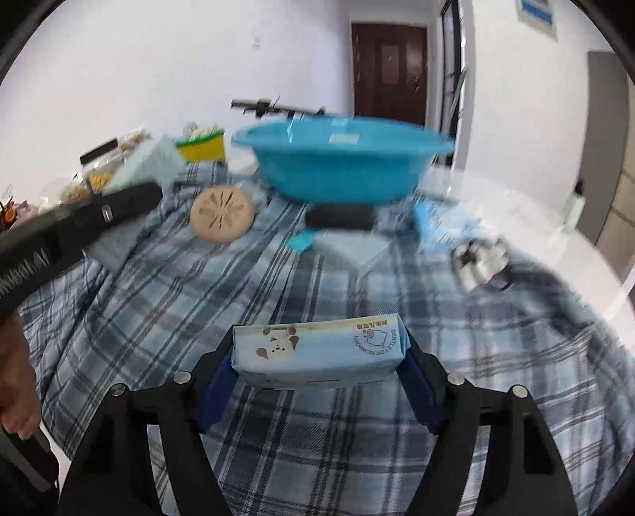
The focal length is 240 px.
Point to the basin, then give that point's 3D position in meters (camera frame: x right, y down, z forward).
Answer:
(337, 166), at (0.023, -0.107, 0.249)

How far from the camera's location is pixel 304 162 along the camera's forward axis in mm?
255

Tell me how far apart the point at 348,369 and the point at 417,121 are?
428.0 cm

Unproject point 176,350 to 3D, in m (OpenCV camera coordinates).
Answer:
(-0.112, 0.068, 0.164)

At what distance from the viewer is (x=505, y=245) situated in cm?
20.3

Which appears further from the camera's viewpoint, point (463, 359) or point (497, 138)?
point (497, 138)

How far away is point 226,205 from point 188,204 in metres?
0.090

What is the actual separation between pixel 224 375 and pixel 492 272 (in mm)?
220

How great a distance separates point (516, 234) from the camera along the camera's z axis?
27.5 cm

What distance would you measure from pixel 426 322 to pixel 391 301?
0.035 m

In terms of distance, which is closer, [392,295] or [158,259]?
[392,295]

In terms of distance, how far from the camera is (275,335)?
9.7 centimetres

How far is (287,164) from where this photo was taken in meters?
0.266

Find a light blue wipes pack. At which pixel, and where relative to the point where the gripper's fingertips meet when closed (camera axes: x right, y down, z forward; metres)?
(317, 349), offset (-0.001, -0.003, -0.036)

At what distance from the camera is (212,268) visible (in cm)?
24.2

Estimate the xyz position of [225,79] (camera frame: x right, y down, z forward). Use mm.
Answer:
(-444, -905, 871)

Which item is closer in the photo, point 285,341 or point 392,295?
point 285,341

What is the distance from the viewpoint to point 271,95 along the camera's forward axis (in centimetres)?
129.2

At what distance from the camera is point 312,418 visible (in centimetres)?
13.0
